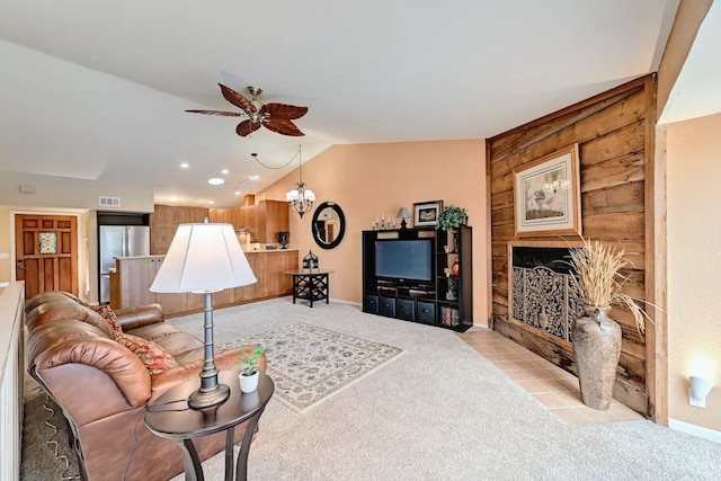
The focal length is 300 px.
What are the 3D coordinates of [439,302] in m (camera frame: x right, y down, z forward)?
(1.15, 0.90, 4.40)

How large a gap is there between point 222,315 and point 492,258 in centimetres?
436

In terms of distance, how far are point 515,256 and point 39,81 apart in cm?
570

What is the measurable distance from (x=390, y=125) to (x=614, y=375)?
3.31m

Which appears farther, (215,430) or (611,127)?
(611,127)

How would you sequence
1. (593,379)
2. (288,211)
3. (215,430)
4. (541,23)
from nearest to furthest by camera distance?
(215,430) < (541,23) < (593,379) < (288,211)

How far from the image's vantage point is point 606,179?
2.52 meters

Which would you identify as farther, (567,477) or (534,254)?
(534,254)

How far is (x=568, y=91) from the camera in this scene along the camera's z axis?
8.63 feet

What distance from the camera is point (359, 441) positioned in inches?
75.7

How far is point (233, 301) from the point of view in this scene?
588 centimetres

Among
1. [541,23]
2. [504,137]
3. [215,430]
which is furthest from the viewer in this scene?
[504,137]

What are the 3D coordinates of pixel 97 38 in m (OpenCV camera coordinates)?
(-2.08, -1.60, 2.41)

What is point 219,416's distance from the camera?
1253mm

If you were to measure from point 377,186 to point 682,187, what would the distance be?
13.2 ft

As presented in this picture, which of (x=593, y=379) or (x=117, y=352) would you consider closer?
(x=117, y=352)

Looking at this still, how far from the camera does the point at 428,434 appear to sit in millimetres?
1981

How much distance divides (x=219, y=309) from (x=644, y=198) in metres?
5.95

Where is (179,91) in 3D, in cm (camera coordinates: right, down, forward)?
(-204, -168, 342)

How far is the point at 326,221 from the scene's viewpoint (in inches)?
253

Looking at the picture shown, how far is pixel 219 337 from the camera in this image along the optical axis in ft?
13.0

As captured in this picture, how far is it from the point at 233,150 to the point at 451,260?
169 inches

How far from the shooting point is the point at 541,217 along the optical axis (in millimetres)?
3219
